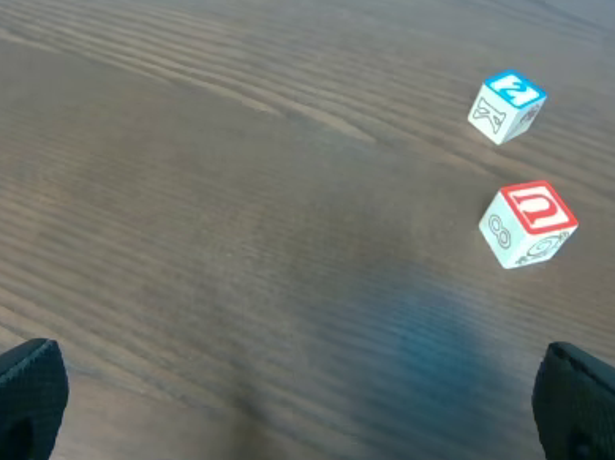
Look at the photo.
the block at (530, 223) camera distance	0.245 m
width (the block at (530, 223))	0.042 m
